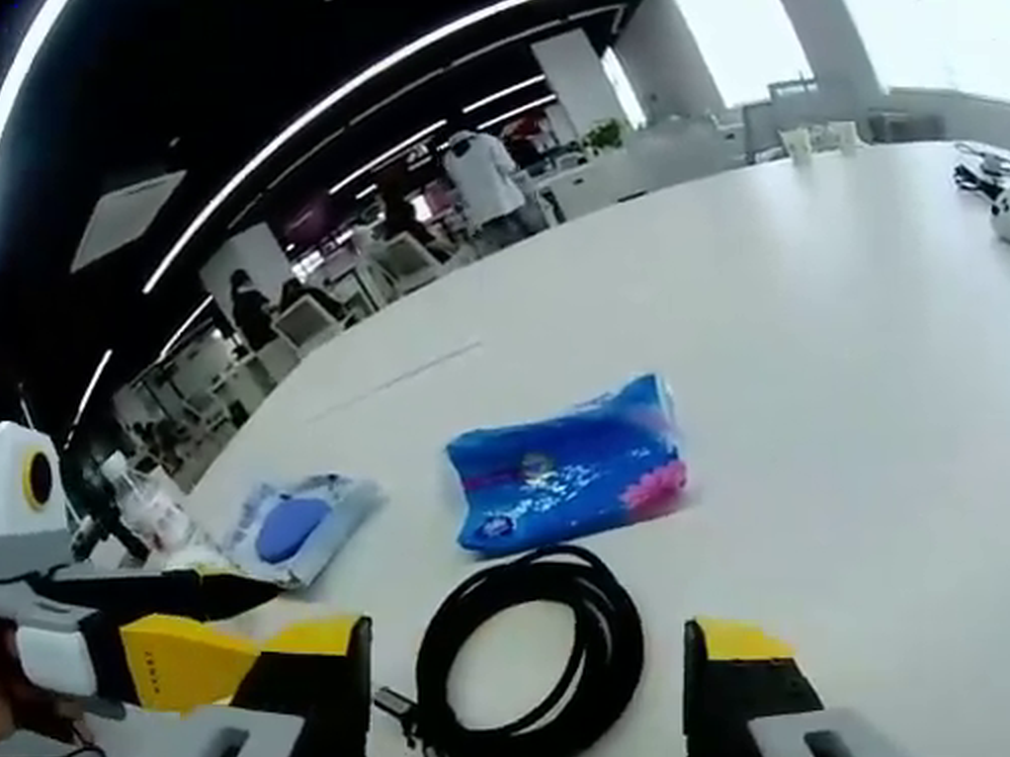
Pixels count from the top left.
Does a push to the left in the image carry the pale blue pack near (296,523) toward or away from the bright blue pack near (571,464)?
away from
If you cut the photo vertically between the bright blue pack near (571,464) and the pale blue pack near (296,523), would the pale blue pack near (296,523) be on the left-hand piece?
yes
